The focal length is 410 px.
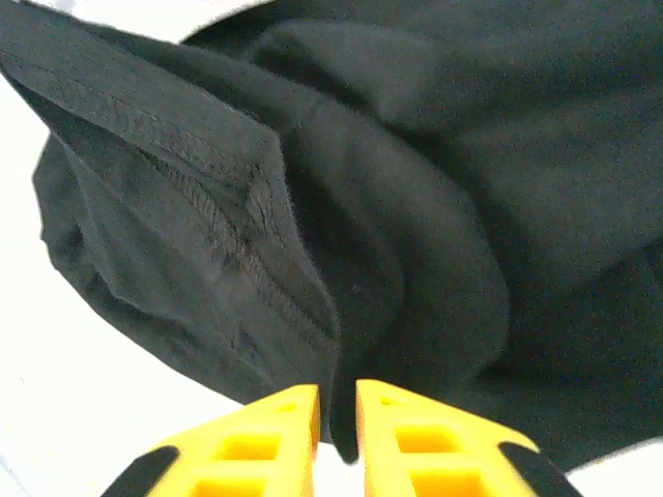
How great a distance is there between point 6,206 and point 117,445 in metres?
0.26

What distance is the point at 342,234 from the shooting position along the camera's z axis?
0.14 metres

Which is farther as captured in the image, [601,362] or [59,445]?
[59,445]

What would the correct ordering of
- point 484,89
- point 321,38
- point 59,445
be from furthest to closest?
point 59,445, point 321,38, point 484,89

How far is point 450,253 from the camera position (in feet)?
0.44

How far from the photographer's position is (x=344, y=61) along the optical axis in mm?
151

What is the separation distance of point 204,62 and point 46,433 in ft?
0.99

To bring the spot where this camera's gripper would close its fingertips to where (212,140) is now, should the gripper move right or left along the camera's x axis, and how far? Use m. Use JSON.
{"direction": "left", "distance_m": 0.037}

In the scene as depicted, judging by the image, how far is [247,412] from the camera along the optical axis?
0.08 m

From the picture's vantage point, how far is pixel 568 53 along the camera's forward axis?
125mm

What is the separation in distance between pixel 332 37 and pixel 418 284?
0.322 feet

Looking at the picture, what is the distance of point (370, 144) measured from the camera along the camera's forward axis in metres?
0.14

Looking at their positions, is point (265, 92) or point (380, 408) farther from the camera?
point (265, 92)

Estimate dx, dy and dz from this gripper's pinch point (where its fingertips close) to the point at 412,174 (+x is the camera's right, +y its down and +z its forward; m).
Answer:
(0.025, -0.060, 0.040)

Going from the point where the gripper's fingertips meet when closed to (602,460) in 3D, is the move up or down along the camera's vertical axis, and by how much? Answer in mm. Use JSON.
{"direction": "down", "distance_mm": 55}

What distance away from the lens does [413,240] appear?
0.450 feet

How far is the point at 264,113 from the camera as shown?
0.444 ft

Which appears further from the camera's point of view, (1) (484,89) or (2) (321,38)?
(2) (321,38)

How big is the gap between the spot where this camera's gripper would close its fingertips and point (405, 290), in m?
0.06

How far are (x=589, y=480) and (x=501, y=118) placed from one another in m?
0.16

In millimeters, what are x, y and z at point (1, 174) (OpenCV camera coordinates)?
(-323, -73, 390)

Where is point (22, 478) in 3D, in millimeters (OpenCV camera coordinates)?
(-220, 163, 284)

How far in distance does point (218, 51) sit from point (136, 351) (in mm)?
229

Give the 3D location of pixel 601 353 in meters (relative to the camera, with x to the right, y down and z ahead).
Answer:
(0.107, 0.042, 0.159)

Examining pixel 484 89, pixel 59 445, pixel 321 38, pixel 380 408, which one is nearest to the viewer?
pixel 380 408

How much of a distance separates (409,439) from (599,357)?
12.8 centimetres

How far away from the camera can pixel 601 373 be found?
0.524ft
